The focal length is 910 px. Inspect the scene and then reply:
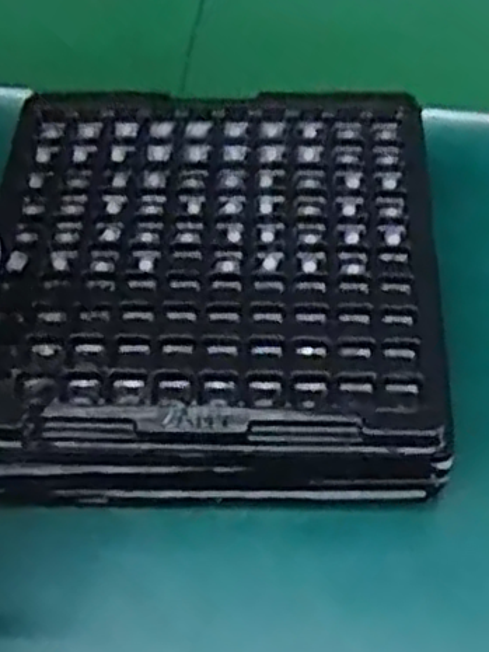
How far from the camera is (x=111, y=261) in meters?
0.330

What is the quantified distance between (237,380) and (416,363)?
0.060 m

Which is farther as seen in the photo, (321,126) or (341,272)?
(321,126)

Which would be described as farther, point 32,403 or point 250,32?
point 250,32

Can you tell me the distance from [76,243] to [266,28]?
0.262 metres

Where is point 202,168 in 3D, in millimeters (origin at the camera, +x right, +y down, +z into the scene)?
(-16, -61, 357)

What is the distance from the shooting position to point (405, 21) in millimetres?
575

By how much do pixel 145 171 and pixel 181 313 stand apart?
72mm

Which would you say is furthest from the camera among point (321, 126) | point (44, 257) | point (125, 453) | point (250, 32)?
point (250, 32)

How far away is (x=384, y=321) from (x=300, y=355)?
0.032 m

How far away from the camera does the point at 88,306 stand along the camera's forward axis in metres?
0.316

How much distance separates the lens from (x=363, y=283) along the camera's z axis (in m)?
0.320

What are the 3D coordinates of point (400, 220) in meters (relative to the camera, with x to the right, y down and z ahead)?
(0.057, -0.039, 0.337)

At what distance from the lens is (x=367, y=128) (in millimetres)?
366

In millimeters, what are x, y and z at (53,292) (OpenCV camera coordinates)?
(-67, -12, 323)

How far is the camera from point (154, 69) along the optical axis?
565mm

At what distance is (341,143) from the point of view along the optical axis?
362 mm

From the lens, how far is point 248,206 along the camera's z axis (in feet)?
1.127

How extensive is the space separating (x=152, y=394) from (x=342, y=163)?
125 mm

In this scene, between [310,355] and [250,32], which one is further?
[250,32]

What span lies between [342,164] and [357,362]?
0.093 m

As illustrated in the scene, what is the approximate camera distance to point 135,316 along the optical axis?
313 mm

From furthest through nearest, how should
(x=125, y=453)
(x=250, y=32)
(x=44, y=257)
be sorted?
1. (x=250, y=32)
2. (x=44, y=257)
3. (x=125, y=453)
